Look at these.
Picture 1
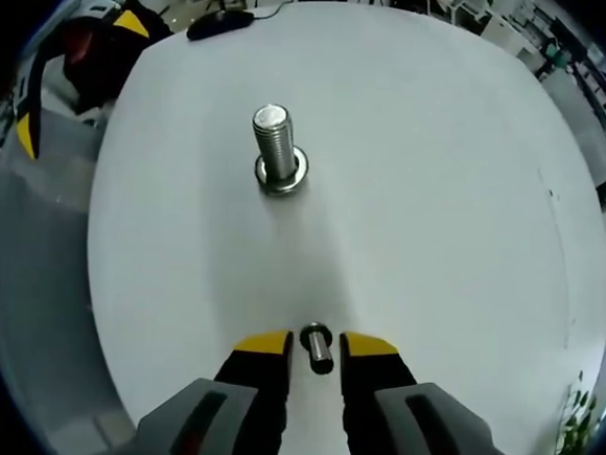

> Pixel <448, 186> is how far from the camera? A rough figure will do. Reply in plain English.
Estimated at 159 millimeters.
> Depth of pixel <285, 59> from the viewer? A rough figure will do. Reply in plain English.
Pixel <285, 59> sits about 201 millimeters away.
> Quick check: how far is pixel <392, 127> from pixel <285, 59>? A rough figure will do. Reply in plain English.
146 millimeters or so.
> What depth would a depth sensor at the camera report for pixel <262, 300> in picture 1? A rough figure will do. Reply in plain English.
Close to 138 millimeters.
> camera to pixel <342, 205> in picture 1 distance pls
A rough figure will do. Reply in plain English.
It's roughly 154 millimeters from the lens.
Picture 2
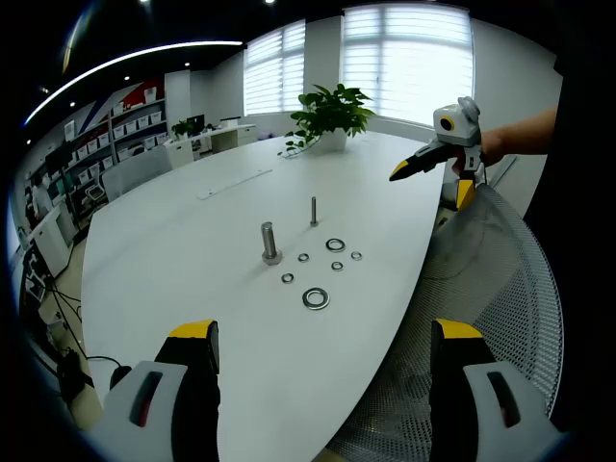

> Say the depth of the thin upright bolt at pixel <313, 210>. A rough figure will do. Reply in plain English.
The thin upright bolt at pixel <313, 210> sits about 390 millimeters away.
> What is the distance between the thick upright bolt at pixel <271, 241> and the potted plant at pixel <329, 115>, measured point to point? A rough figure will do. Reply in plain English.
Best guess: 807 millimeters.
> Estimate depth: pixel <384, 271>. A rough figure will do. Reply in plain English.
The camera is 301 millimeters from pixel <384, 271>.
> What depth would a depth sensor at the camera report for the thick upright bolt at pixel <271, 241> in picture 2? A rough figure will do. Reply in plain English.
293 millimeters.
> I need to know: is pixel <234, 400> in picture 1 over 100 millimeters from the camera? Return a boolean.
False
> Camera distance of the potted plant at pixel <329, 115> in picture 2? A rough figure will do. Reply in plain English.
Maybe 840 millimeters.
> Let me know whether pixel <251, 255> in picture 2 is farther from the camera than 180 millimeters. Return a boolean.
True
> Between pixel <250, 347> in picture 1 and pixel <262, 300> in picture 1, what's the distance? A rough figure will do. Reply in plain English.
Straight line: 57 millimeters.
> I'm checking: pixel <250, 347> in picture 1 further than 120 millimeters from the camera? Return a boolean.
False
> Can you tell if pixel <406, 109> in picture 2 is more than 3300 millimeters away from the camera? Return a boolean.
False
